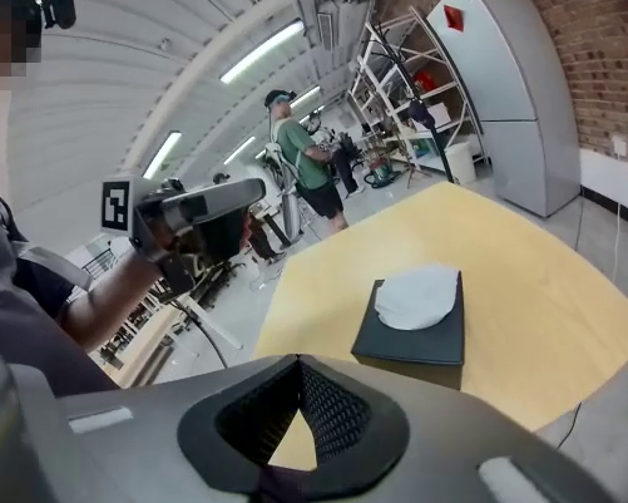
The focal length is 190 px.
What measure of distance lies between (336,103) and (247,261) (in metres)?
5.04

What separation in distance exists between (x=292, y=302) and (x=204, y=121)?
4.14 metres

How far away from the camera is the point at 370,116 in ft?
12.91

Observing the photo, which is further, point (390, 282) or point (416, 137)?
point (416, 137)

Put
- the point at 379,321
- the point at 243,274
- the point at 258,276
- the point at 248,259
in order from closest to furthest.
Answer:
the point at 379,321
the point at 258,276
the point at 243,274
the point at 248,259

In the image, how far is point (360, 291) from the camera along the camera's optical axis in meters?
0.38

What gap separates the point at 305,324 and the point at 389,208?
0.45 meters

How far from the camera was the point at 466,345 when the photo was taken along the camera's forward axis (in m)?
0.19

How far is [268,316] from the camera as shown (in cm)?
47.4

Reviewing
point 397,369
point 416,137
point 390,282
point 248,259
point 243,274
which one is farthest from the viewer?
point 248,259

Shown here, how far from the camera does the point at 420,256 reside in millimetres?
360

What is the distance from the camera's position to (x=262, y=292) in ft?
8.10

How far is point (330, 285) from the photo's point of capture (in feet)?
1.47

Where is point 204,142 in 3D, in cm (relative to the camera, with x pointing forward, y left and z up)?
(358.4, 241.9, 250.2)

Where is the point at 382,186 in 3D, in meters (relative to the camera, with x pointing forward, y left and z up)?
(3.251, -1.241, 1.171)

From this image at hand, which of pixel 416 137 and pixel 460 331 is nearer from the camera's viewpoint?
pixel 460 331

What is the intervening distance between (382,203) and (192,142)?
3.97 metres

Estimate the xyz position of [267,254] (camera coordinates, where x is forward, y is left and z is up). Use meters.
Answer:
(3.059, 0.763, -0.040)

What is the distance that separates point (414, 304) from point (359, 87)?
482.9cm

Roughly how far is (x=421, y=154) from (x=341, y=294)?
349.3 centimetres

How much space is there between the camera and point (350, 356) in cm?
27.2

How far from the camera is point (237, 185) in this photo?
169 mm

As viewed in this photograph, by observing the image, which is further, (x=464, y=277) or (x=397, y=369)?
(x=464, y=277)
